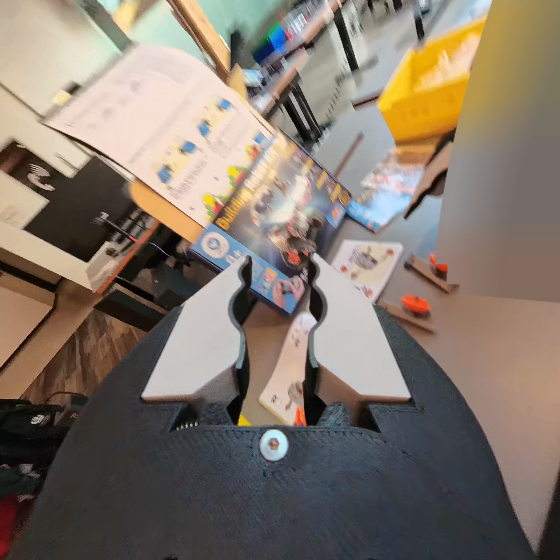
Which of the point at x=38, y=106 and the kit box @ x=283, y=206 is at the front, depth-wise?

The kit box @ x=283, y=206.

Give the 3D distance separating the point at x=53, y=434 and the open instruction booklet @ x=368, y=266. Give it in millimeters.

Approximately 2685 mm.

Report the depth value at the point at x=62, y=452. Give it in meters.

Approximately 0.053 m.

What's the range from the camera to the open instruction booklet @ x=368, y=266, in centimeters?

Approximately 45.5 cm.

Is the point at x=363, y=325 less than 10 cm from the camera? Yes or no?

Yes.

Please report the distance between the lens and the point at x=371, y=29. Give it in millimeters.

Approximately 3391 mm.

